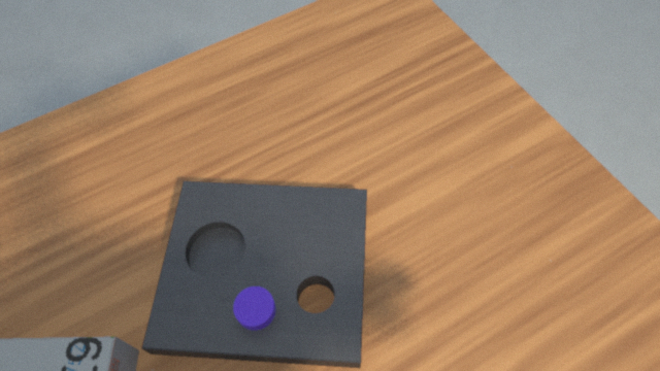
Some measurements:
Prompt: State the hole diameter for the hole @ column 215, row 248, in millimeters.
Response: 26

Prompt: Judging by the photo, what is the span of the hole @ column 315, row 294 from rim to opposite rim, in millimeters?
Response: 16

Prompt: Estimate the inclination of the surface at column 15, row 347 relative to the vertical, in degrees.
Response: 90

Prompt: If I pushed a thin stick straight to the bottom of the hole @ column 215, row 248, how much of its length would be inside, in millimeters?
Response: 6

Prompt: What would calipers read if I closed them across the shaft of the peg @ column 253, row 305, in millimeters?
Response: 16

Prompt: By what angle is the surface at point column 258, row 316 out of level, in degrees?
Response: 1

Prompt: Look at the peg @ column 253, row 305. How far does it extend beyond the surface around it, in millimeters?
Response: 6

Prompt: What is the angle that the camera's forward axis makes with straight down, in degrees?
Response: 30

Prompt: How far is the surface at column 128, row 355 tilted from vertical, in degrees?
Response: 0

